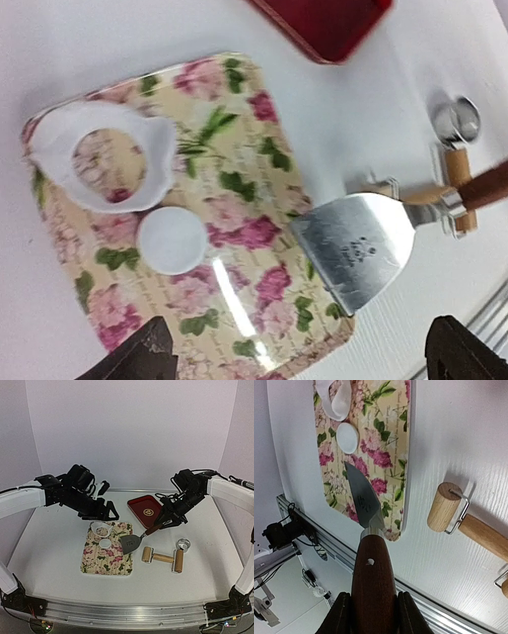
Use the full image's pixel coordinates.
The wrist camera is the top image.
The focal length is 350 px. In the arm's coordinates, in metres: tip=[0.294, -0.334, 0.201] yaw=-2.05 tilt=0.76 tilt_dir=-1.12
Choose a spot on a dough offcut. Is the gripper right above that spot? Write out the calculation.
Dough offcut: at (51, 144)
Going straight down, the gripper lands at: (188, 258)
Gap right in the picture ≈ -0.114 m
Gap up in the picture ≈ 0.084 m
Picture right, in the arm's axes = (cos(yaw), sin(yaw)) = (cos(-2.05), sin(-2.05)) = (-0.461, -0.887)
Picture up, in the arm's axes = (-sin(yaw), cos(yaw)) = (0.887, -0.461)
Move = gap right * picture right + gap up * picture up = -0.114 * (-0.461, -0.887) + 0.084 * (0.887, -0.461) = (0.127, 0.062) m
New position = tip + move = (0.294, -0.334) + (0.127, 0.062) = (0.421, -0.272) m
Length of the move = sqrt(0.127^2 + 0.062^2) = 0.141 m
Lined up (within 0.02 m)? 0.141 >= 0.02, so no
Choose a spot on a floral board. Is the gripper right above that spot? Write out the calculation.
Floral board: at (243, 179)
Going straight down, the gripper lands at: (188, 258)
Gap right in the picture ≈ 0.049 m
Gap up in the picture ≈ 0.066 m
Picture right, in the arm's axes = (cos(yaw), sin(yaw)) = (cos(-2.05), sin(-2.05)) = (-0.461, -0.887)
Picture up, in the arm's axes = (-sin(yaw), cos(yaw)) = (0.887, -0.461)
Move = gap right * picture right + gap up * picture up = 0.049 * (-0.461, -0.887) + 0.066 * (0.887, -0.461) = (0.036, -0.074) m
New position = tip + move = (0.294, -0.334) + (0.036, -0.074) = (0.330, -0.408) m
Length of the move = sqrt(0.036^2 + (-0.074)^2) = 0.082 m
Lined up (within 0.02 m)? 0.082 >= 0.02, so no
